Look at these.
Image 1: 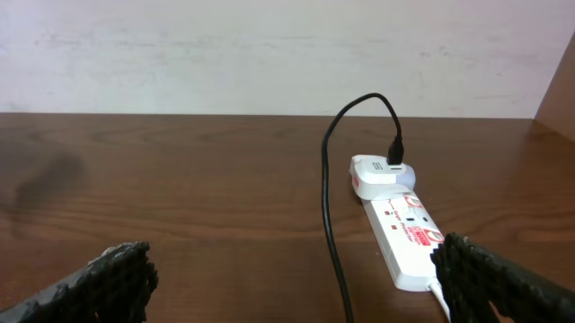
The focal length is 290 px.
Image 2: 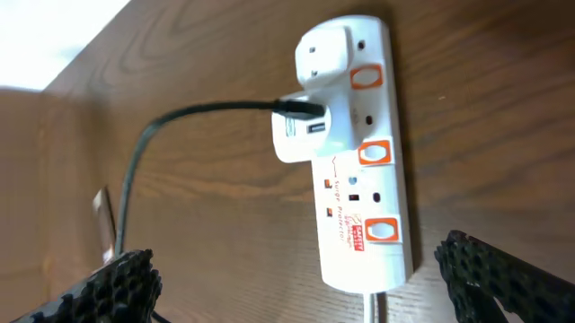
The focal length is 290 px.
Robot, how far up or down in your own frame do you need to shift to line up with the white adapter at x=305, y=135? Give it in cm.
0.5 centimetres up

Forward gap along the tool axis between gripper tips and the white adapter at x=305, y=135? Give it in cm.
About 11.5 centimetres

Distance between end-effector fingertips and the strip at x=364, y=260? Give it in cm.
About 12.9 centimetres

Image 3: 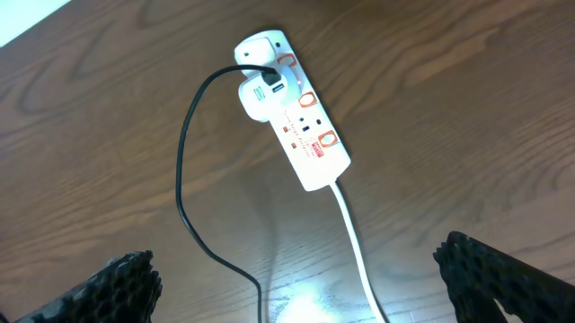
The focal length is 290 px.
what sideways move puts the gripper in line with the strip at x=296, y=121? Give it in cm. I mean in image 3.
1.3 centimetres right

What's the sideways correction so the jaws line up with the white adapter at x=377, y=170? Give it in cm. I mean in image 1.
10.6 centimetres right

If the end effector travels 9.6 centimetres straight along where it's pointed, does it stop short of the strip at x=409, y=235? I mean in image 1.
Yes

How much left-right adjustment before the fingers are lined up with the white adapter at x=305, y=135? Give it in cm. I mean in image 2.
1.4 centimetres right

